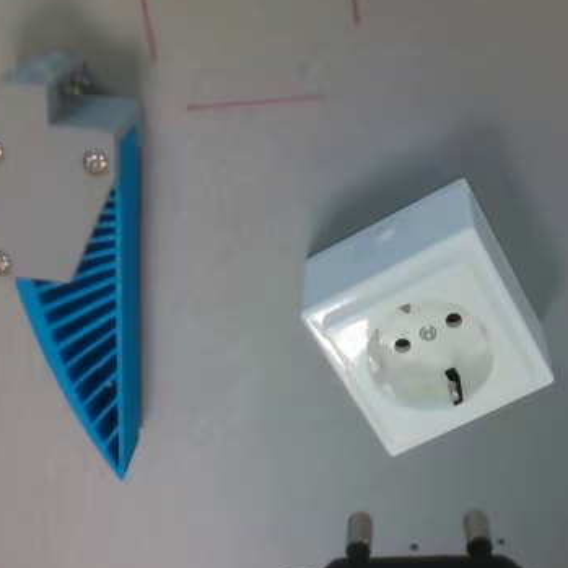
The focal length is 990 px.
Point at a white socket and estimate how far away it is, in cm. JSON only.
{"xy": [419, 314], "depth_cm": 31.9}
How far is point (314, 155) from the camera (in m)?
0.326
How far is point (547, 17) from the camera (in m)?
0.307
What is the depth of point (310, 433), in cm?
37.8
